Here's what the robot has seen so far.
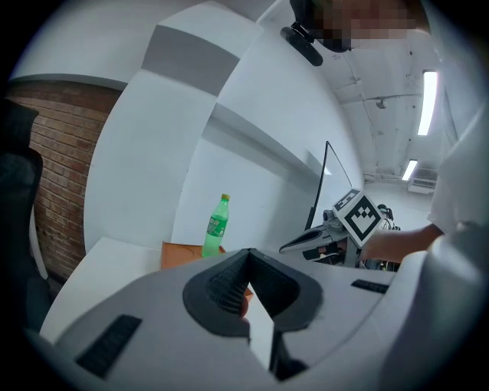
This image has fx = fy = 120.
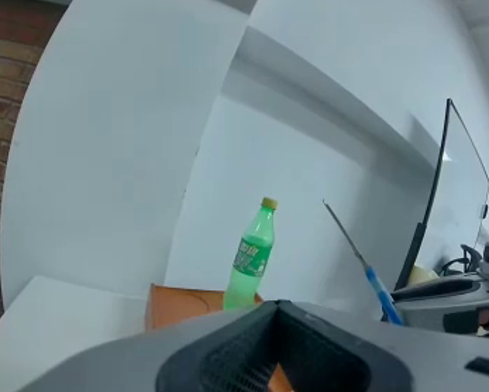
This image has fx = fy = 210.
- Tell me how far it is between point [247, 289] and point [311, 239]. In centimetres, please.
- 53.3 centimeters
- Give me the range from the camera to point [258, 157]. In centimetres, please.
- 70.4 centimeters
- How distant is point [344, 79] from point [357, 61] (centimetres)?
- 11.1 centimeters
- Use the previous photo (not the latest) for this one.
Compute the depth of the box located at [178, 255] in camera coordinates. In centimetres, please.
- 32.7 centimeters
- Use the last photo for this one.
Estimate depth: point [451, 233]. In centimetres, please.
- 79.7 centimeters
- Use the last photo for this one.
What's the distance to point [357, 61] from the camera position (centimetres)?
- 60.5 centimeters
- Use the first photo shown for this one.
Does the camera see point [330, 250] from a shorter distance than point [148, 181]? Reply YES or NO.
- YES
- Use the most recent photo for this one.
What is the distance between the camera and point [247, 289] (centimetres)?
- 37.9 centimeters
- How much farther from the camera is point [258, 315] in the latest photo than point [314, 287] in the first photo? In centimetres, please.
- 4.8 centimeters
